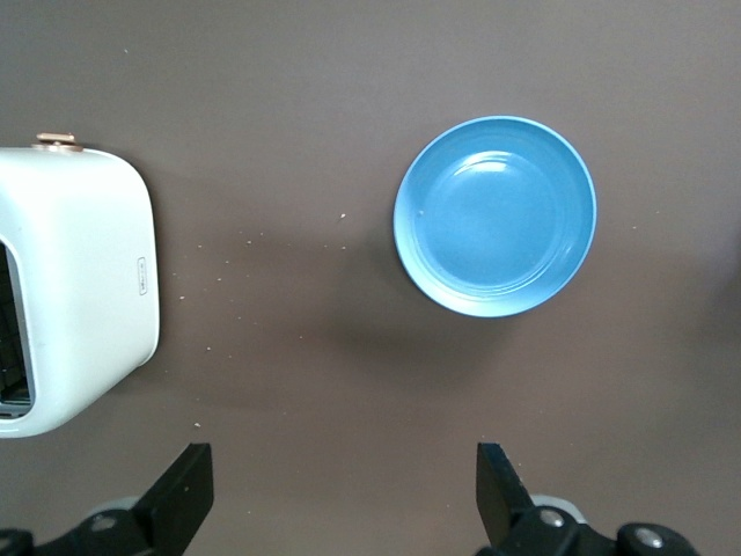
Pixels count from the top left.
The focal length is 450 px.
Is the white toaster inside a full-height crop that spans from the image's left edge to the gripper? yes
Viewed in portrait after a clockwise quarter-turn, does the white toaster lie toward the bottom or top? top
